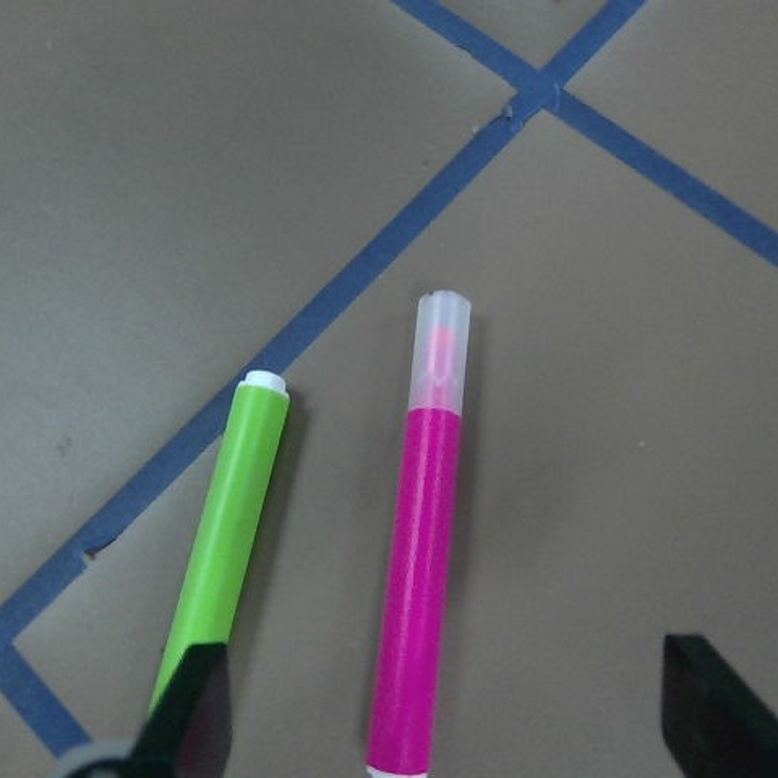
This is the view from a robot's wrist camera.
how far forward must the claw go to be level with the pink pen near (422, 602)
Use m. 0.036m
